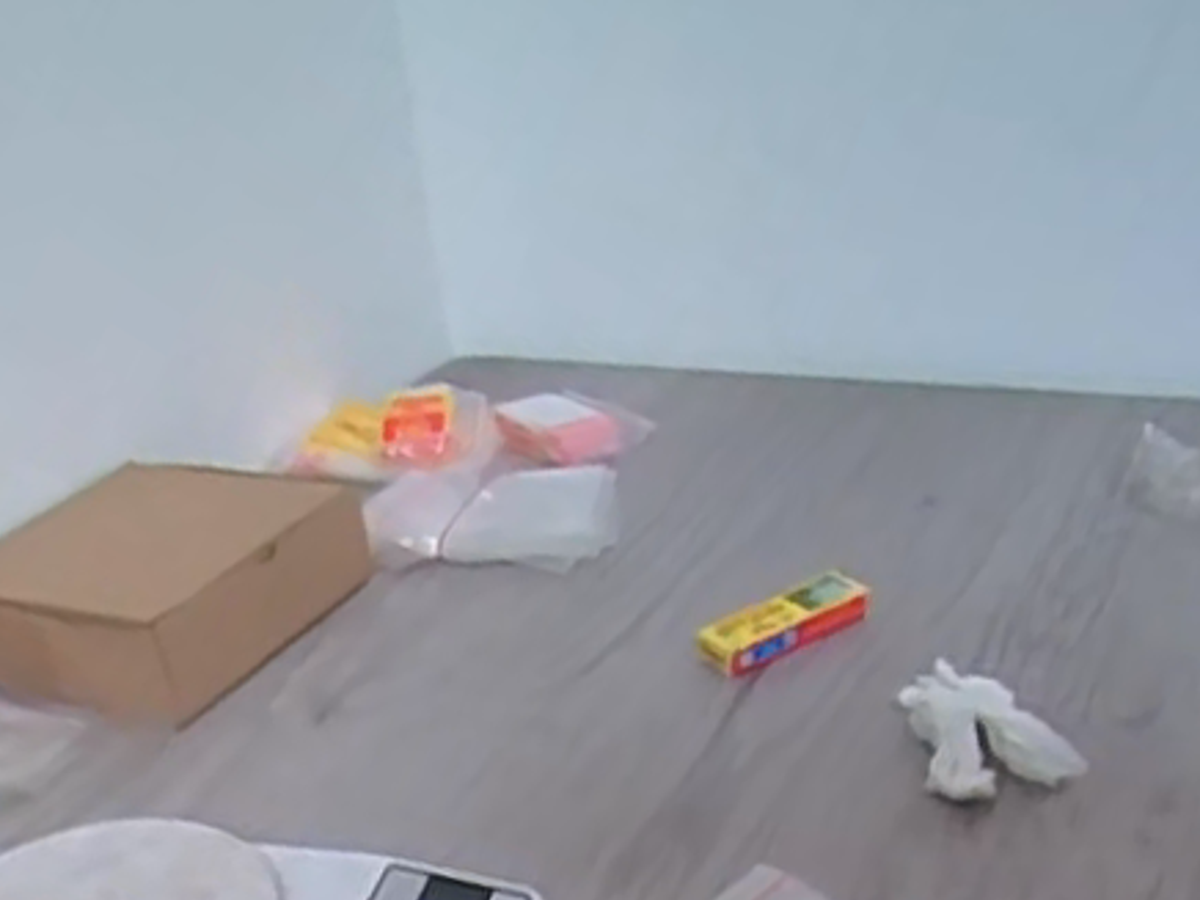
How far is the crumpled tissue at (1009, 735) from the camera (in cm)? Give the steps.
Endpoints: (896, 695), (1087, 768)
Actual span ≈ 7.9 cm
Span in the image = sqrt((1087 - 896)^2 + (768 - 695)^2) = 204 px
Focal length ≈ 1570 px
Depth = focal length * actual span / span in the image = 1570 * 7.9 / 204 = 60.8 cm
